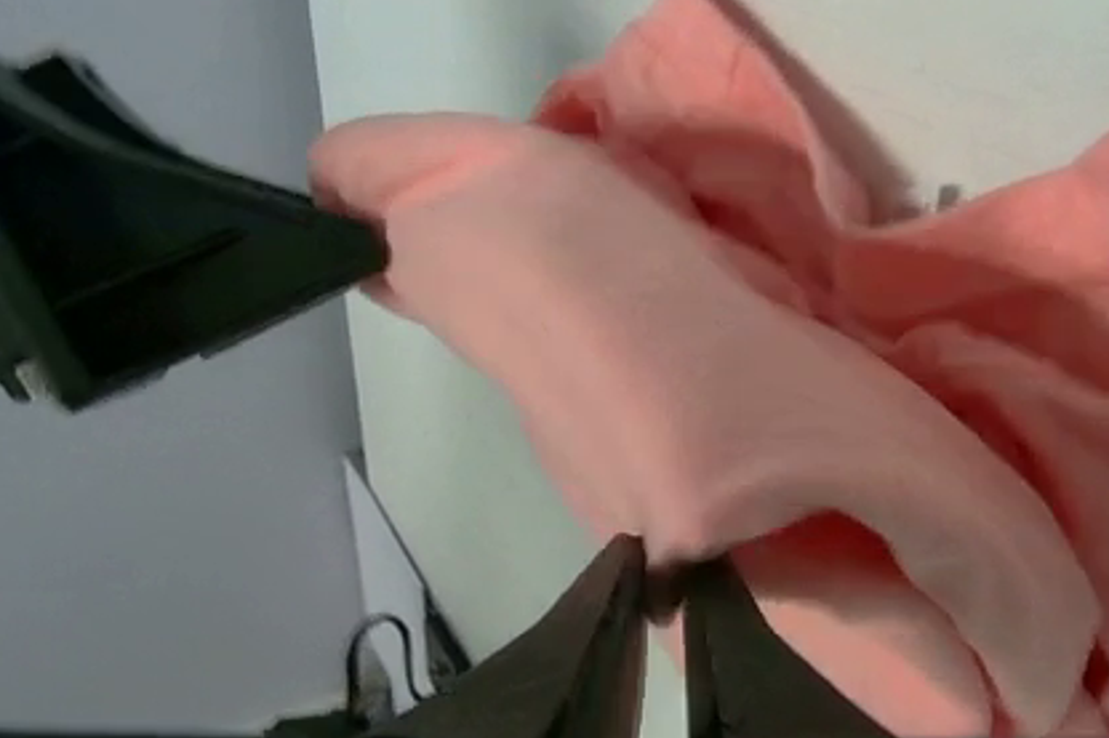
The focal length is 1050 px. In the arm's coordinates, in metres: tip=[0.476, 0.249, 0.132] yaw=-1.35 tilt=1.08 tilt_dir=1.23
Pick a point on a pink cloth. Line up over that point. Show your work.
Pink cloth: at (739, 395)
Where the gripper would land: (859, 496)
Gap right in the picture ≈ -0.030 m
Gap up in the picture ≈ 0.008 m
Picture right, in the arm's axes = (cos(yaw), sin(yaw)) = (cos(-1.35), sin(-1.35)) = (0.219, -0.976)
Picture up, in the arm's axes = (-sin(yaw), cos(yaw)) = (0.976, 0.219)
Move = gap right * picture right + gap up * picture up = -0.030 * (0.219, -0.976) + 0.008 * (0.976, 0.219) = (0.001, 0.031) m
Target = tip + move = (0.476, 0.249) + (0.001, 0.031) = (0.477, 0.280) m
Length of the move = sqrt(0.001^2 + 0.031^2) = 0.031 m
Lined up before the move (within 0.02 m)? 0.031 >= 0.02, so no
